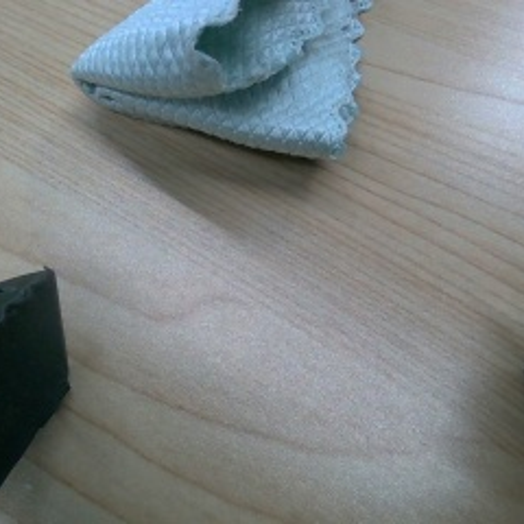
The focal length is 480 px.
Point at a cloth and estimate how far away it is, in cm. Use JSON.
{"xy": [232, 66], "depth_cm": 9.0}
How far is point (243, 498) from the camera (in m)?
0.08
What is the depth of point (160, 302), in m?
0.10
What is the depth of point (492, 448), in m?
0.09
